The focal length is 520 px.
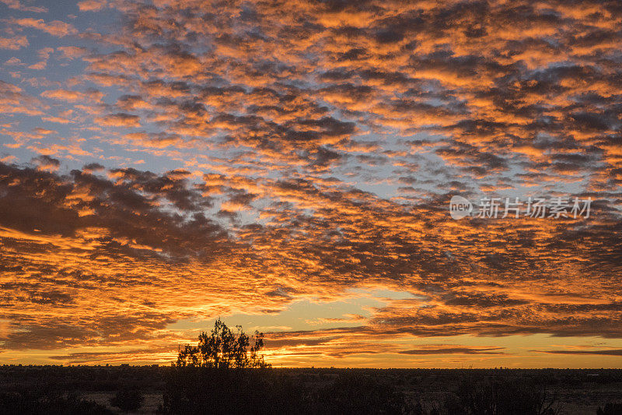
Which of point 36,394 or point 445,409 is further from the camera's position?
point 36,394

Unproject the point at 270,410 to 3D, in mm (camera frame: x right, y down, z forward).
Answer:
(-1817, 9033, 23219)

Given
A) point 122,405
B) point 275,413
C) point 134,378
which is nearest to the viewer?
point 275,413

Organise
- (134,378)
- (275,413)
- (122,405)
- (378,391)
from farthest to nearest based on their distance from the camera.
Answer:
1. (134,378)
2. (122,405)
3. (378,391)
4. (275,413)

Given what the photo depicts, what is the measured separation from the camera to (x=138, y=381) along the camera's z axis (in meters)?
65.6

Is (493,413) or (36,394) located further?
(36,394)

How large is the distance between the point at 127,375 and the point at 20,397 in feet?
162

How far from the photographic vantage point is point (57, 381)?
61.4 m

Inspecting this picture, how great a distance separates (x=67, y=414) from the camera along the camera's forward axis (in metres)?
26.4

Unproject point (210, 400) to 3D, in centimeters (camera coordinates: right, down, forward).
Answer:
(-453, 867, 2345)

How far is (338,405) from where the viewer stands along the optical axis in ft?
80.9

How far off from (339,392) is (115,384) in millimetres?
39511

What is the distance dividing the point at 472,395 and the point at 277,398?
30.5 ft

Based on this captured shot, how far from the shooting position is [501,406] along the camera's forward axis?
23281 mm

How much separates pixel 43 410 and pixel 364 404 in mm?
16562

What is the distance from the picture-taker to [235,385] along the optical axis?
78.4ft

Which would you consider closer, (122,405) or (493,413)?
(493,413)

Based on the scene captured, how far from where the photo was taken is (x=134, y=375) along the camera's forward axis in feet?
260

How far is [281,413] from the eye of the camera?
23.0m

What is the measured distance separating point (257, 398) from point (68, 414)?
10436 mm

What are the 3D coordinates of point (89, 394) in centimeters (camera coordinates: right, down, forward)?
(-2078, 1753, 4900)

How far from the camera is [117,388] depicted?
2122 inches

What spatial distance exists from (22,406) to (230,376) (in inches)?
476
